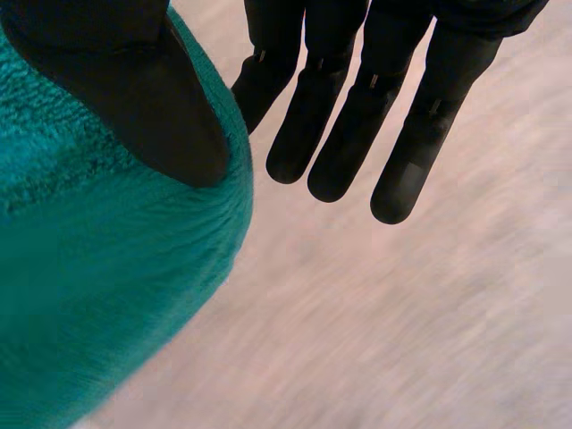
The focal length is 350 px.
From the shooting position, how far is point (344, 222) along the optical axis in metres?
0.541

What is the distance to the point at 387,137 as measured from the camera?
0.559 metres

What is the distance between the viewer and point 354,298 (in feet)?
1.767

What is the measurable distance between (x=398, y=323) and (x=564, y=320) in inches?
11.69

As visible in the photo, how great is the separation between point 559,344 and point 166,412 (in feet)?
2.096

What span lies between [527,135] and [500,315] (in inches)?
11.91

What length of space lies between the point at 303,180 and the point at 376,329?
0.256m

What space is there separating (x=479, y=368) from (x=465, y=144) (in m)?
0.365

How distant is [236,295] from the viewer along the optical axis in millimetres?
515

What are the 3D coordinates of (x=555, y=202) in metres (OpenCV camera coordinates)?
(0.459, -0.015, 0.587)

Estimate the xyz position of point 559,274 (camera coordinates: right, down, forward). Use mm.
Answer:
(467, 107, 588)

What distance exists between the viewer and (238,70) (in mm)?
530

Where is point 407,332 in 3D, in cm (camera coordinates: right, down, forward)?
(19.6, 19.0, 54.9)

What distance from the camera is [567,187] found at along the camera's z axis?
59.4cm

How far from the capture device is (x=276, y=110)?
0.532 m

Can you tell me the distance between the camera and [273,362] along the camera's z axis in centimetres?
51.8

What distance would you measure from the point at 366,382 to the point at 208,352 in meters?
0.245

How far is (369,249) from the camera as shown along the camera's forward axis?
1.786 ft
